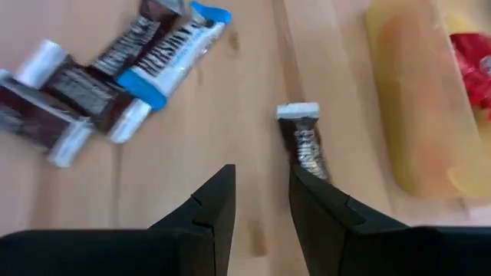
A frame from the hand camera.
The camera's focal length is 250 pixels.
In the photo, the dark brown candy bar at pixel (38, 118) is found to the left of the gripper.
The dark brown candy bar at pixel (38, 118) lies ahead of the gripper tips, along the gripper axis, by 4 cm.
